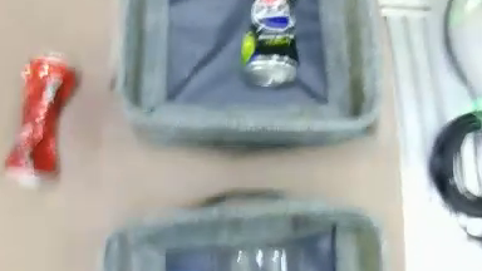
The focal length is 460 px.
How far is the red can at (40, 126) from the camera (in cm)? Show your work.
Real size: about 12.8 cm
Endpoints: (29, 185), (54, 54)
Size in the image = sqrt((54 - 29)^2 + (185 - 54)^2) = 133 px
Depth = focal length * real size / size in the image = 460 * 12.8 / 133 = 44.3 cm
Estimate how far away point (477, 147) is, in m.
0.540
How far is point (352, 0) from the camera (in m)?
0.406
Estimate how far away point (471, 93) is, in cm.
54.2
